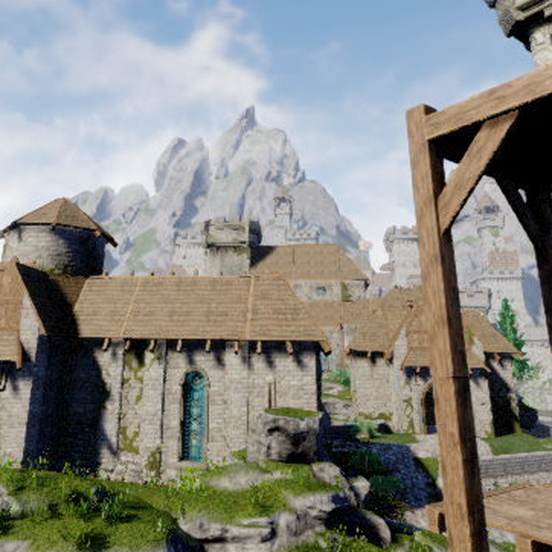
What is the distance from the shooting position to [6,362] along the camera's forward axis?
68.0ft

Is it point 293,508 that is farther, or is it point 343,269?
point 343,269

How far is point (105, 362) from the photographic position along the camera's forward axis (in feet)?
76.2

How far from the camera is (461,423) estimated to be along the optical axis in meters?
5.62

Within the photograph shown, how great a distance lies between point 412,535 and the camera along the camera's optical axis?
2147 cm

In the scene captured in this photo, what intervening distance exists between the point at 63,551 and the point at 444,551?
13.9 metres

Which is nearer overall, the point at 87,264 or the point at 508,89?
the point at 508,89

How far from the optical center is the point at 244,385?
2260 cm

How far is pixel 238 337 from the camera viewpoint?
22565 millimetres

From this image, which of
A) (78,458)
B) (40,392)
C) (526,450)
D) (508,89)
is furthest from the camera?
(526,450)

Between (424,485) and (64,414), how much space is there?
19769 mm

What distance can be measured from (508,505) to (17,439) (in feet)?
57.8

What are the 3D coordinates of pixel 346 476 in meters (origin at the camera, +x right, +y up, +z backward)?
(2.58, -7.66, -20.80)

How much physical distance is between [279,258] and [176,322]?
148 ft

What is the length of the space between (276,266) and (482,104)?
6166 centimetres

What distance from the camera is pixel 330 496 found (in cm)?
1777

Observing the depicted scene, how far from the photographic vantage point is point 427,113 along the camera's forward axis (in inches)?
242

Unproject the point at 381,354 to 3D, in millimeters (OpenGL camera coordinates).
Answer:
(8443, -6192, -43062)

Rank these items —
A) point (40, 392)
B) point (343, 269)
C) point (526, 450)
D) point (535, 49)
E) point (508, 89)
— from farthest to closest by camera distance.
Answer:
1. point (343, 269)
2. point (526, 450)
3. point (40, 392)
4. point (535, 49)
5. point (508, 89)

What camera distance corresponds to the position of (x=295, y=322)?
2299 cm

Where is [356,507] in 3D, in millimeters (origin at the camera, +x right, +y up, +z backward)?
(2769, -8375, -19913)

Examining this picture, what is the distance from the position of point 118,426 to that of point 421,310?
25.8m

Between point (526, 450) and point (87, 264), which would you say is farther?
point (526, 450)
